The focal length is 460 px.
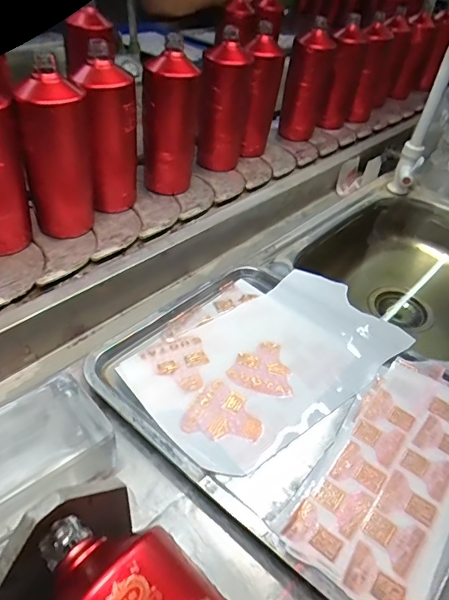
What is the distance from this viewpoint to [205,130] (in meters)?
0.805

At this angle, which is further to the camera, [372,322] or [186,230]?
[186,230]

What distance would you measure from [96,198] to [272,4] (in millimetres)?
797

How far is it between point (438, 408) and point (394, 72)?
1.014m

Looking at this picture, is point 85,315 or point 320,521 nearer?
point 320,521

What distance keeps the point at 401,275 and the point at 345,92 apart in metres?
0.450

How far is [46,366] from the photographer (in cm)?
53.5

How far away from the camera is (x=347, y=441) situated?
1.477 feet

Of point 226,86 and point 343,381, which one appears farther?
point 226,86

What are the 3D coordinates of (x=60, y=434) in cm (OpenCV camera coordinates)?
(-13.5, 11.0, 37.9)

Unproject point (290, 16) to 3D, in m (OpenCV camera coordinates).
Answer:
(0.323, -1.377, 2.249)

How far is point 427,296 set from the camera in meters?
0.825

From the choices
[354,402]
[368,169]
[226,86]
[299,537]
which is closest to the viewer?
[299,537]

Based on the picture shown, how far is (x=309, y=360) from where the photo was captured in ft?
1.717

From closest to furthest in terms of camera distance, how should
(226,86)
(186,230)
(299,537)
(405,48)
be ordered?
(299,537), (186,230), (226,86), (405,48)

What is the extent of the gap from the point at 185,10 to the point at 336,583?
6.368 ft

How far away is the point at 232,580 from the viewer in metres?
0.352

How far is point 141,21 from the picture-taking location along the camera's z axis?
1.810 meters

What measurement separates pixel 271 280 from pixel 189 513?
325 mm

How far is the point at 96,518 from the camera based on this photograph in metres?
0.274

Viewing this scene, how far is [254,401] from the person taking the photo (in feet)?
1.562

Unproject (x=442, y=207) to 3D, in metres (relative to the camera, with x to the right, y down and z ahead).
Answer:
(0.426, -0.180, 0.905)

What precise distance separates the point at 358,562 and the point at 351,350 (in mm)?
236
